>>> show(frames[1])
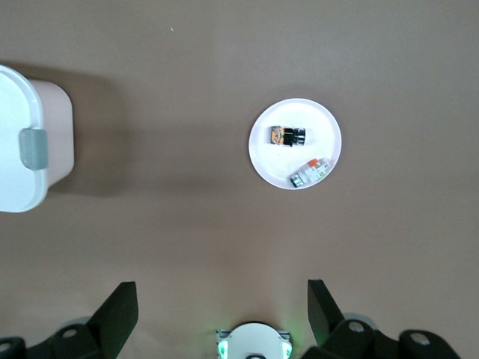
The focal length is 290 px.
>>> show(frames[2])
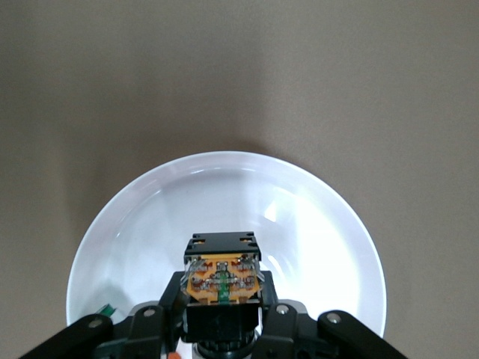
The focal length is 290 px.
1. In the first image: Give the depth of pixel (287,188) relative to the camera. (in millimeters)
609 mm
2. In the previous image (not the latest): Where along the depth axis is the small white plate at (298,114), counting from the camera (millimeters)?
574 mm
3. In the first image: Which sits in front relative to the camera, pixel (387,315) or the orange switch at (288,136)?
The orange switch at (288,136)
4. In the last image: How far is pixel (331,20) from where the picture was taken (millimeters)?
175 mm
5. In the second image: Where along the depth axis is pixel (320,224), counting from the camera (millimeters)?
177 mm
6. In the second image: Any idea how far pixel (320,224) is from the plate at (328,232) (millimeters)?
7 mm
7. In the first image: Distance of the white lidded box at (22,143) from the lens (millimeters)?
446 mm
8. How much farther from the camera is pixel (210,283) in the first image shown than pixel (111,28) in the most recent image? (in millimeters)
530 mm
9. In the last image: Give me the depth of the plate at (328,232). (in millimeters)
178 mm
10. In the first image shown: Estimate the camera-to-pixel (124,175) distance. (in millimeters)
624 mm
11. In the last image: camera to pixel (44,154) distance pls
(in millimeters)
176 mm
